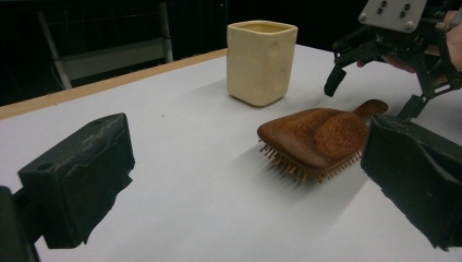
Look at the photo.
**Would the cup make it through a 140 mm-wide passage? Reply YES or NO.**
YES

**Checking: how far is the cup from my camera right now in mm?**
319

